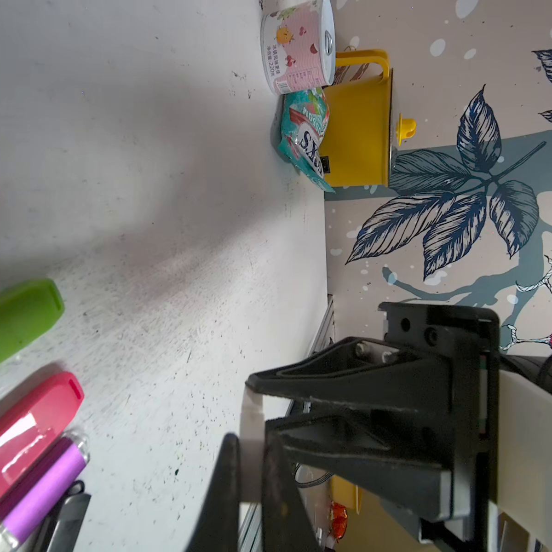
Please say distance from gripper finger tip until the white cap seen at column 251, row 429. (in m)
about 0.006m

